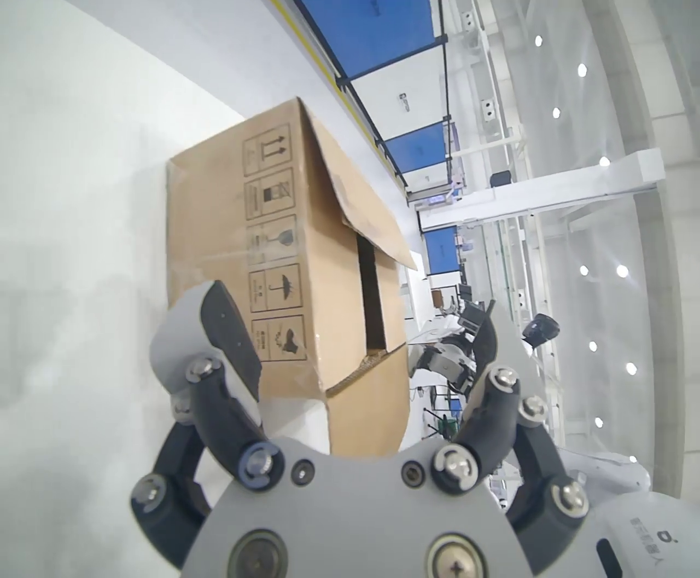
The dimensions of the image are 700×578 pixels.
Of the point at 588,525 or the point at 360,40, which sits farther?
the point at 360,40

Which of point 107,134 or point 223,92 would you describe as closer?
point 107,134

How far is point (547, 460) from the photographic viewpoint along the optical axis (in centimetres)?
6.8

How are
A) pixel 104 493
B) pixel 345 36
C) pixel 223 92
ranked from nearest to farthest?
pixel 104 493
pixel 223 92
pixel 345 36

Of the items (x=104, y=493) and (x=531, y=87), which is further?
(x=531, y=87)

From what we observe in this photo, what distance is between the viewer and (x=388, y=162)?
444.5cm

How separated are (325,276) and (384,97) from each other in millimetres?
3590

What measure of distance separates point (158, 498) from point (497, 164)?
6514 millimetres

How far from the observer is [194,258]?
0.24 meters

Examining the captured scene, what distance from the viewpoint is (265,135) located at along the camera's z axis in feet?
0.72

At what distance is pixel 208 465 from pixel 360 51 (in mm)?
3177

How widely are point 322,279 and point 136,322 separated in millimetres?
170

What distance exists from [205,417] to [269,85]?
2017 mm

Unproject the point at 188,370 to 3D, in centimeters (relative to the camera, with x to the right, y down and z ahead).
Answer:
(-4.9, 2.4, 7.4)

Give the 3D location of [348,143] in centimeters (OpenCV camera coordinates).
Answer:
(-9.5, -156.9, 279.6)

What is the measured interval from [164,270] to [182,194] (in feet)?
0.25

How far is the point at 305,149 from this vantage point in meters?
0.21

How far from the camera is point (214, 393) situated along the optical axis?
7.0 centimetres

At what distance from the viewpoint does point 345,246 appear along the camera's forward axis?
0.26 metres

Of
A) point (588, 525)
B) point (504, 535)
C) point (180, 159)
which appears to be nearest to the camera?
point (504, 535)

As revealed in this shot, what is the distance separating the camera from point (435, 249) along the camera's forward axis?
637.8cm

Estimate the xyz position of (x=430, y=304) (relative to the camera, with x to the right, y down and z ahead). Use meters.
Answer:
(0.589, 0.126, 2.104)

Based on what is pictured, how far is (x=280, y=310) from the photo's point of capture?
0.20 meters
